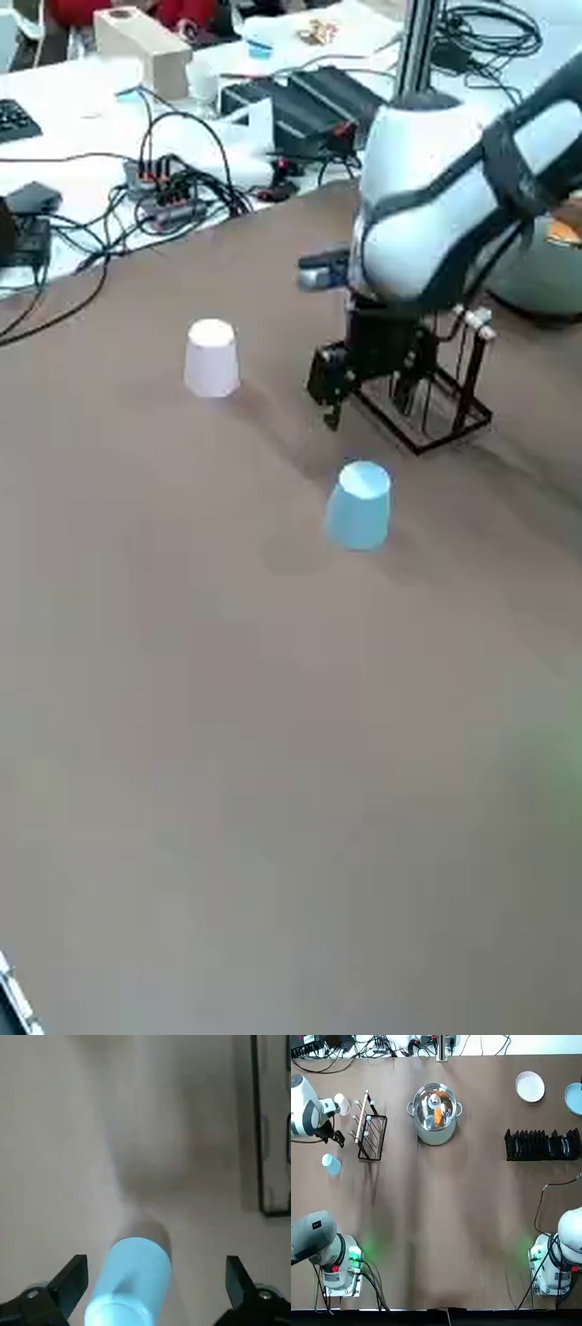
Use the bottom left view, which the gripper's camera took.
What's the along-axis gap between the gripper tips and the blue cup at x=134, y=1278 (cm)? Roughly 4 cm.
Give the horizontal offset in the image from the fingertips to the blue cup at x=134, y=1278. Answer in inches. Best guess: 1 in left.
